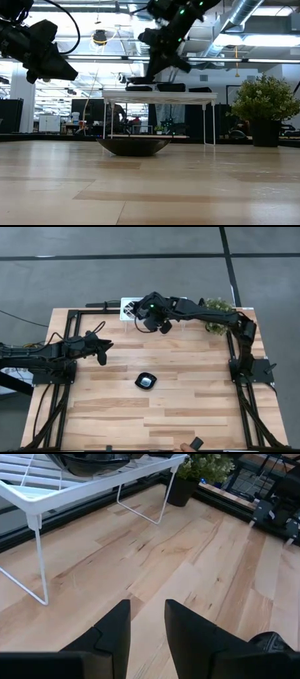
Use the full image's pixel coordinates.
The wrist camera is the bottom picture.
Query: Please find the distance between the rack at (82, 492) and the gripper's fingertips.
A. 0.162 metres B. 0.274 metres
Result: A.
